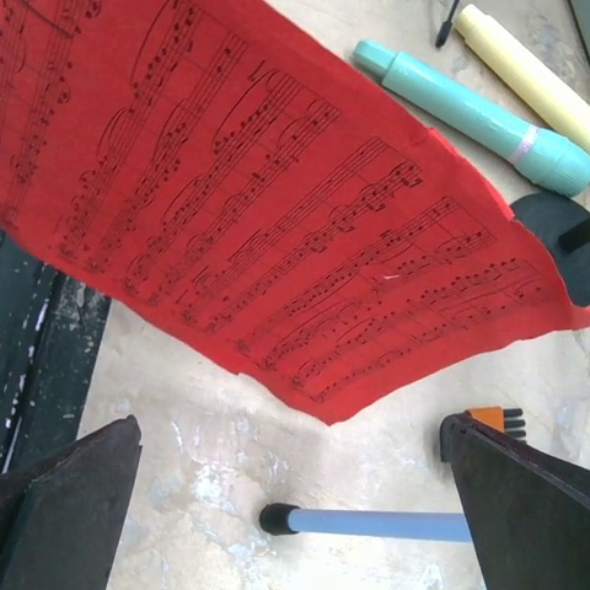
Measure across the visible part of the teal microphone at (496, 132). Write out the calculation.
True size ≈ 23.4 cm
Endpoints: (352, 56), (589, 181)
Size in pixels = sqrt((589 - 352)^2 + (181 - 56)^2) = 268 px
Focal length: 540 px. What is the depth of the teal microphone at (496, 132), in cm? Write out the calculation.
Depth = focal length * true size / size in pixels = 540 * 23.4 / 268 = 47.1 cm
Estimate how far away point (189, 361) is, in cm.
36.9
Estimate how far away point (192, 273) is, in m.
0.250
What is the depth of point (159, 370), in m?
0.363
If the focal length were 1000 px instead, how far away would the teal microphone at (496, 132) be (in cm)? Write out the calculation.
Depth = focal length * true size / size in pixels = 1000 * 23.4 / 268 = 87.3 cm
